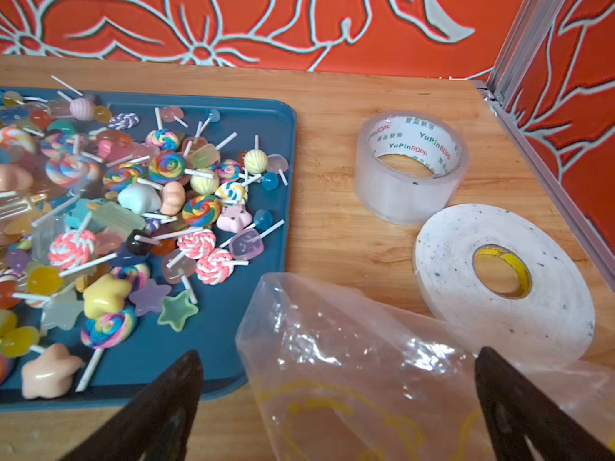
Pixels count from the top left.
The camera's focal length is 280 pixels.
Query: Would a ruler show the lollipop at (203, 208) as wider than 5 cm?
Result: No.
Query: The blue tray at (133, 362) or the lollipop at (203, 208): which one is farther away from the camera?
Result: The lollipop lies farther out.
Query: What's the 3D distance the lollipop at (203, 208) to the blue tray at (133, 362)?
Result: Close to 9.5 cm.
